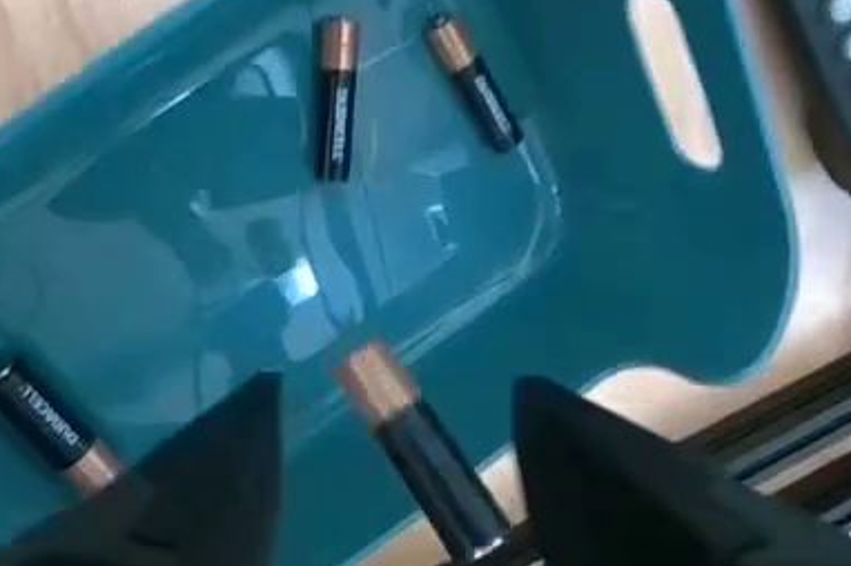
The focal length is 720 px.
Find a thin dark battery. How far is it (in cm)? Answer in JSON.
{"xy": [457, 56], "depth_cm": 20.5}
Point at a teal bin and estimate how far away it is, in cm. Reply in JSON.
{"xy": [125, 246], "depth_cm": 19.8}
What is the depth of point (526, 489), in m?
0.100
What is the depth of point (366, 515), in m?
0.203
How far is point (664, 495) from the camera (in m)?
0.068
